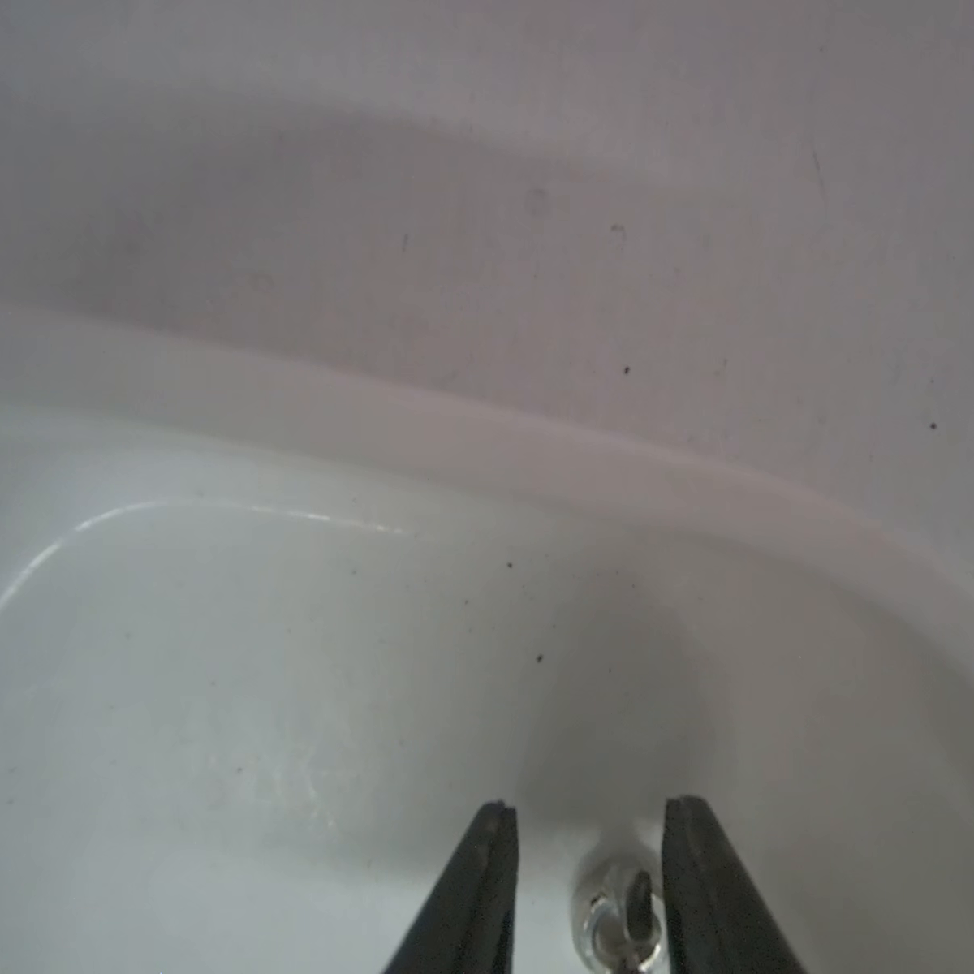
To center the small silvery wing nut at (615, 922) on the tool axis, the gripper moves 0.4 inches right and 0.9 inches down.
